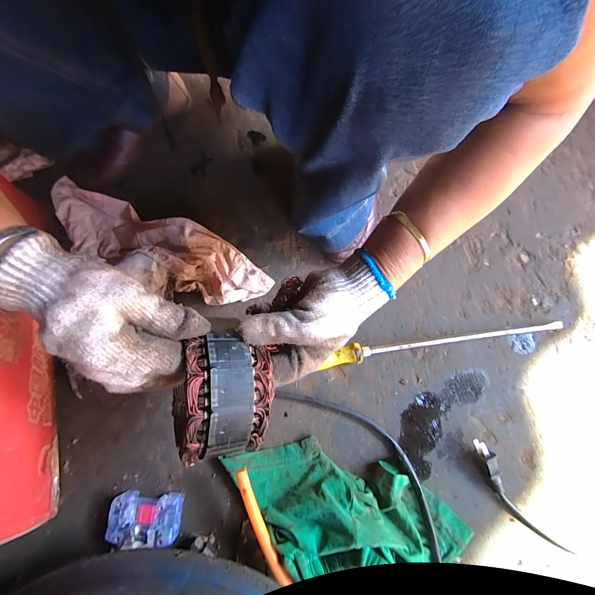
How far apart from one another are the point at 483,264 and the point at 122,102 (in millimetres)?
574

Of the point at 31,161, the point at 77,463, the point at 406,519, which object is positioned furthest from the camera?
the point at 31,161

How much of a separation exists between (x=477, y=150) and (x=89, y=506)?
1.764 feet

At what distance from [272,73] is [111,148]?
44.1cm

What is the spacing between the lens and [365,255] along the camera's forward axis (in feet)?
0.873

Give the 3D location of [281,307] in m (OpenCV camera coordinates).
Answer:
(-0.016, 0.009, 0.294)

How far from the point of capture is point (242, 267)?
1.419 feet

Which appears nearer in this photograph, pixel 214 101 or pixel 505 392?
pixel 214 101

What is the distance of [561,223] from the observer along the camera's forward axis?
482mm

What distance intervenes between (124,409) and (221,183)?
14.45 inches

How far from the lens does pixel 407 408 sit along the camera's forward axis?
1.293 ft

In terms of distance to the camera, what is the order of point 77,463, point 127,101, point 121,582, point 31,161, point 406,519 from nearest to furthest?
point 121,582 → point 406,519 → point 77,463 → point 127,101 → point 31,161

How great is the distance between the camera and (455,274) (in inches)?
17.91

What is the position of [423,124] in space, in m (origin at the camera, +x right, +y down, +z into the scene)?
(0.052, -0.072, 0.124)

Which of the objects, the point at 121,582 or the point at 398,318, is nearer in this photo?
the point at 121,582

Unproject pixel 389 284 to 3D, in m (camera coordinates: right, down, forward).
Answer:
(0.079, -0.011, 0.259)

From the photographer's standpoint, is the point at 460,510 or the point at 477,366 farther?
the point at 477,366

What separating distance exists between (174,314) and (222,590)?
0.272 metres

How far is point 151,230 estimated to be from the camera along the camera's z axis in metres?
0.419

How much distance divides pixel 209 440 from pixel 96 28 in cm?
41.1

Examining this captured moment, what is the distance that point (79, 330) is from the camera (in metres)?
0.196

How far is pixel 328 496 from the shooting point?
339 millimetres

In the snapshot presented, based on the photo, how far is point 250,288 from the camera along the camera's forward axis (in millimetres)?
431
